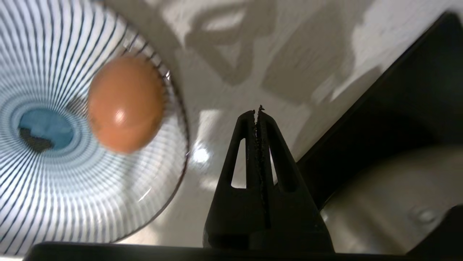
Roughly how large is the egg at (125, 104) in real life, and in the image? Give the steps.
Real size ≈ 5.8 cm
Opposite edges: (120, 152), (131, 56)
Size in pixels = √((131 - 120)² + (152 - 56)²) = 97 px
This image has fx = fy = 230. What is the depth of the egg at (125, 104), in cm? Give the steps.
Distance from the camera = focal length × real size / size in pixels = 230 × 5.8 / 97 = 13.8 cm
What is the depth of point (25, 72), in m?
0.140
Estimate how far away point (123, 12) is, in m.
0.141
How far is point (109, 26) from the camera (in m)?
0.136
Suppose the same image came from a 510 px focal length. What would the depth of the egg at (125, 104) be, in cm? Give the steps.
Distance from the camera = focal length × real size / size in pixels = 510 × 5.8 / 97 = 30.5 cm
